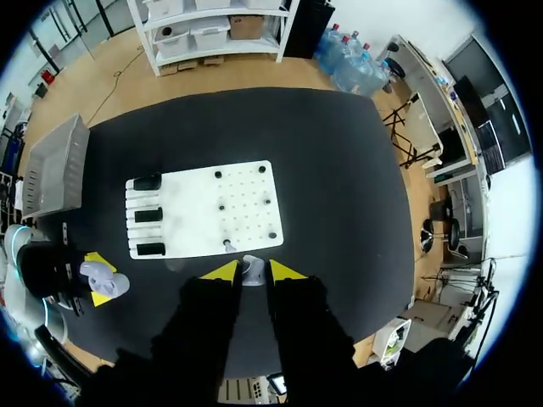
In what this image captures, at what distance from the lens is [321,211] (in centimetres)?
33.7

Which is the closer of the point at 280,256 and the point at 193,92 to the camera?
the point at 280,256

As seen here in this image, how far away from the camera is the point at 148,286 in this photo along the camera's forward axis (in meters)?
0.269

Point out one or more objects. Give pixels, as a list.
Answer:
- small pale earbud (252, 268)

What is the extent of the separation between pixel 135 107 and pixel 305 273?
5.441 ft

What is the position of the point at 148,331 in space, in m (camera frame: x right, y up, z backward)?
(-0.243, -0.290, -0.246)

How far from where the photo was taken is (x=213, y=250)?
0.295 m

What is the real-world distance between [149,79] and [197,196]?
1.662m

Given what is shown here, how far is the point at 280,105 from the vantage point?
0.367 m

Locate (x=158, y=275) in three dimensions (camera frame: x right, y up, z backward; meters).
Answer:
(-0.194, -0.147, -0.277)

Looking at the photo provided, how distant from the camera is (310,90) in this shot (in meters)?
0.390

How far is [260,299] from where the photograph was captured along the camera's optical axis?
29.5 centimetres

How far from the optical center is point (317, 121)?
37.3 centimetres

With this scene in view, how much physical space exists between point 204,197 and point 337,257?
281 mm

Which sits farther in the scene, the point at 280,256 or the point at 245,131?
the point at 245,131

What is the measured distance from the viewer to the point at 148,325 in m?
0.250

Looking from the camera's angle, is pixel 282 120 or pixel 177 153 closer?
pixel 177 153

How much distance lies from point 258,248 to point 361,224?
9.07 inches
